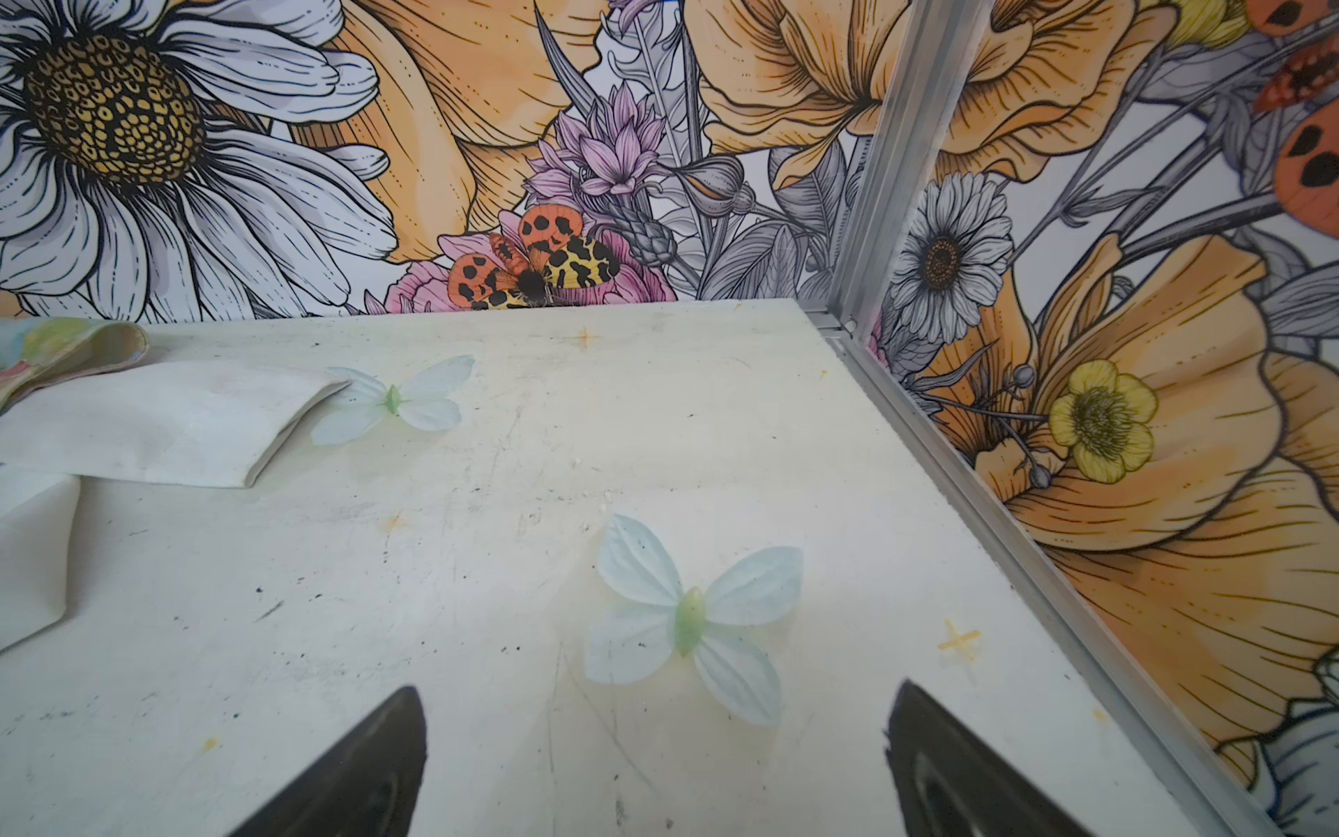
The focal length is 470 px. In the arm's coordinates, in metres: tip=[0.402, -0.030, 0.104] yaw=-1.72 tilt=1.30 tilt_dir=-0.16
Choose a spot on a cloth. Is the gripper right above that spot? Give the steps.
Cloth: pixel (188, 423)
Where the gripper would land: (642, 827)
Error right in the picture ≈ -0.267 m
Error up in the picture ≈ 0.176 m
Picture right, in the arm's axes = (cos(yaw), sin(yaw)) = (cos(-1.72), sin(-1.72)) = (-0.149, -0.989)
Picture up, in the arm's axes = (-sin(yaw), cos(yaw)) = (0.989, -0.149)
Move = error right × picture right + error up × picture up = -0.267 × (-0.149, -0.989) + 0.176 × (0.989, -0.149) = (0.214, 0.238) m
Goal = tip + move = (0.402, -0.030) + (0.214, 0.238) = (0.616, 0.208) m
Distance to move = √(0.214² + 0.238²) = 0.320 m
Lined up (within 0.02 m)? 0.320 ≥ 0.02, so no
